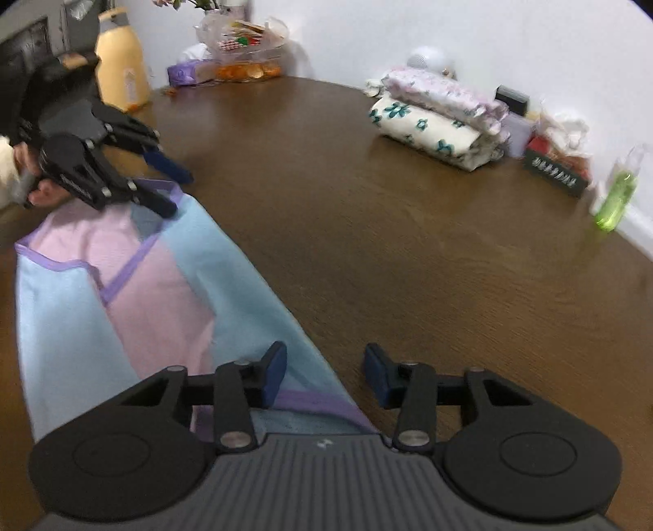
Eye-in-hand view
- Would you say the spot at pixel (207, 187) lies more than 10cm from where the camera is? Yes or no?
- yes
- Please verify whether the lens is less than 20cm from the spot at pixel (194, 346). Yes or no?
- yes
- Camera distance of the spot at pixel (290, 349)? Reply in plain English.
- The depth of the spot at pixel (290, 349) is 16.1cm.
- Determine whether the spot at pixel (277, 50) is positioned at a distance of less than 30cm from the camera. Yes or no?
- no
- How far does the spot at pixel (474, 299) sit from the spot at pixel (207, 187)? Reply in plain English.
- From the spot at pixel (207, 187) to the spot at pixel (474, 299) it is 27.4cm.
